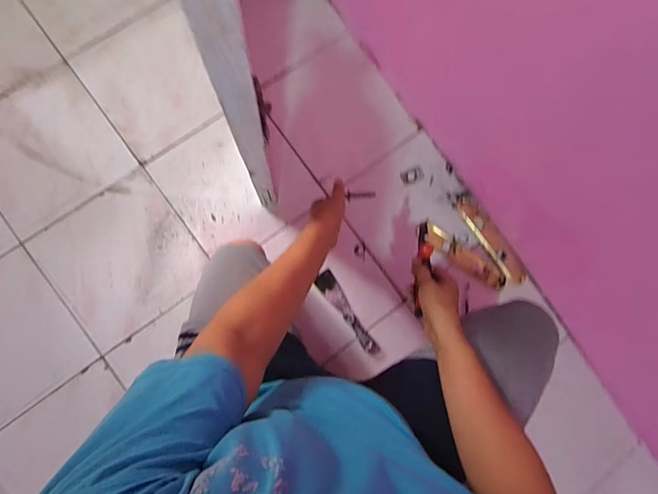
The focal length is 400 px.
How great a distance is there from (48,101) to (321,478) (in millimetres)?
1006

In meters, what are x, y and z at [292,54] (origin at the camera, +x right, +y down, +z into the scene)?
(-0.088, -0.461, 0.951)

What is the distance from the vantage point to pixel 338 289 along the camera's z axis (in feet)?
2.979

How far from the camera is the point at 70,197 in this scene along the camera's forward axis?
866mm

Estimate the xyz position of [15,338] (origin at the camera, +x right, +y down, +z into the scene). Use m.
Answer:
(-0.683, 0.198, 0.864)

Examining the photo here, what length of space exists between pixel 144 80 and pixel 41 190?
33.2 cm

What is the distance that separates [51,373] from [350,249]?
70.1cm

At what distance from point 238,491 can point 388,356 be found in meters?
0.658

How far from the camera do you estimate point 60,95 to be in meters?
0.898

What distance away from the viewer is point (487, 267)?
36.80 inches

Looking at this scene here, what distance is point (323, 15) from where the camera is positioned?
37.75 inches

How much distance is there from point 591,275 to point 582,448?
0.418 metres

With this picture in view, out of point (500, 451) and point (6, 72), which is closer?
point (500, 451)

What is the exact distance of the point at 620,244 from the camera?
722mm

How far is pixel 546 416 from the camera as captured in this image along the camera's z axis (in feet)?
3.144

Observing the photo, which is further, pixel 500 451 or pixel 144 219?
pixel 144 219

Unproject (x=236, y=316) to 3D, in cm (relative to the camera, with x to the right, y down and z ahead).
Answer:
(-10.6, 7.9, 45.3)

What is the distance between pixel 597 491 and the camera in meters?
0.893

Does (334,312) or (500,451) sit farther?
(334,312)

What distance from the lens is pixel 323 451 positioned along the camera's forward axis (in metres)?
0.332

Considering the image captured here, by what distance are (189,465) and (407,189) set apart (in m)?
0.777
